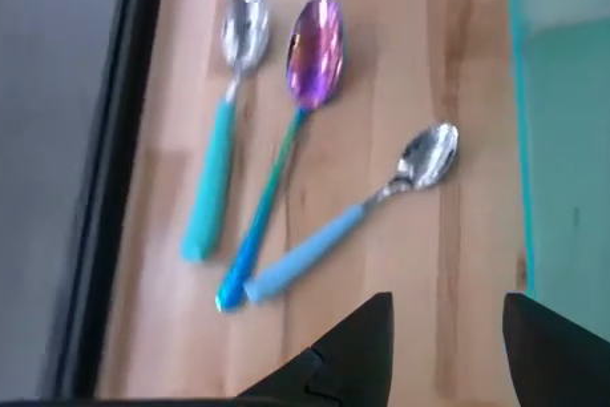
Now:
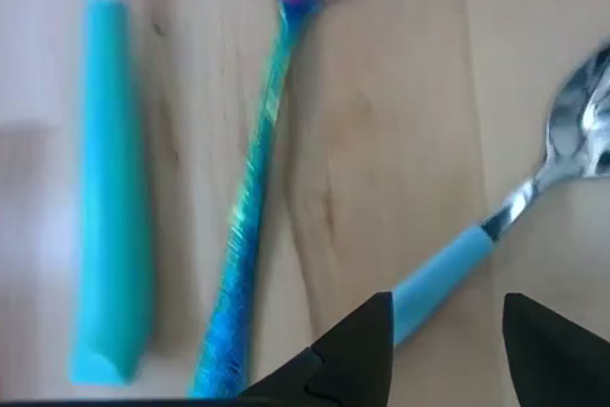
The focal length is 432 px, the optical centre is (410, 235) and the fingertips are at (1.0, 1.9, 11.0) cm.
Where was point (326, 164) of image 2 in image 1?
[305, 175]
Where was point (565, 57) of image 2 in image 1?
[410, 134]
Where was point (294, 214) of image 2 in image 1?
[288, 197]
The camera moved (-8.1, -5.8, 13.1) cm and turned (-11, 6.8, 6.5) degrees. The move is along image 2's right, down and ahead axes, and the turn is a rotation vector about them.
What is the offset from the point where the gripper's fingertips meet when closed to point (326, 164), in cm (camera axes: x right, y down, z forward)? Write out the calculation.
Match in image 1: (305, 175)
Lens distortion: small
With the camera's turn undone = (305, 175) rotated by (11, -6.8, -6.5) degrees = (231, 100)
Disparity in x = 231 - 326 = -95 px
Pixels from centre = 231 - 410 = -179 px
Depth = (focal length * move right - pixels from centre * move ahead) / disparity = (432 * (-8.1) - (-179) * 13.1) / (-95) = (-3499.2 - (-2344.9)) / (-95) = -1154.3 / (-95) = 12.2 cm
Right of the camera = (x - centre x) * depth / focal length = (326 - 410) * 12.2 / 432 = -2.4 cm
Down from the camera = (y - centre y) * depth / focal length = (164 - 235) * 12.2 / 432 = -2.0 cm
Offset = (right, down, depth) - fingertips = (-2.4, -2.0, 12.2) - (1.0, 1.9, 11.0) = (-3.4, -3.9, 1.2) cm
Between the fingers? no
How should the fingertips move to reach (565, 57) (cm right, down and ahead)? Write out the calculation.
Match in image 1: (410, 134)
Lens distortion: small
With the camera's turn undone = (410, 134) rotated by (11, -6.8, -6.5) degrees = (339, 44)
Disparity in x = 339 - 565 = -226 px
Pixels from centre = 339 - 410 = -71 px
Depth = (focal length * move right - pixels from centre * move ahead) / disparity = (432 * (-8.1) - (-71) * 13.1) / (-226) = (-3499.2 - (-930.1)) / (-226) = -2569.1 / (-226) = 11.4 cm
Right of the camera = (x - centre x) * depth / focal length = (565 - 410) * 11.4 / 432 = 4.1 cm
Down from the camera = (y - centre y) * depth / focal length = (57 - 235) * 11.4 / 432 = -4.7 cm
Offset = (right, down, depth) - fingertips = (4.1, -4.7, 11.4) - (1.0, 1.9, 11.0) = (3.1, -6.6, 0.4) cm
Between the fingers? no
